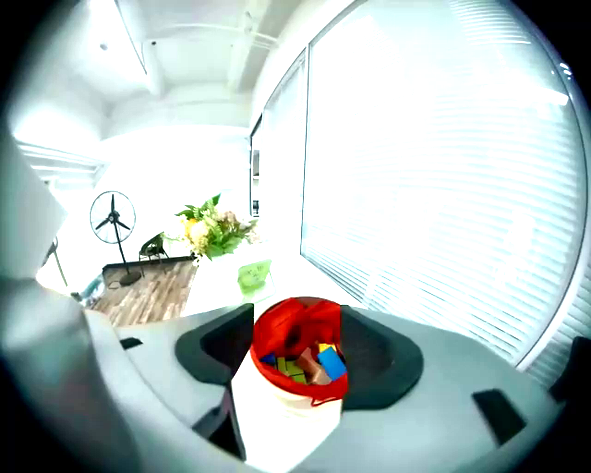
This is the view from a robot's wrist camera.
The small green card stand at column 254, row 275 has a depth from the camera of 483mm.
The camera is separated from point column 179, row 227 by 314mm.
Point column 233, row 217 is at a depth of 343mm.
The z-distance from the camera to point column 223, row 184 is 2203mm.
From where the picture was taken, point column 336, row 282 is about 646mm away.
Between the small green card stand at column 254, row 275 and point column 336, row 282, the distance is 388mm.
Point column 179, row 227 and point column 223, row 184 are 2302mm apart.
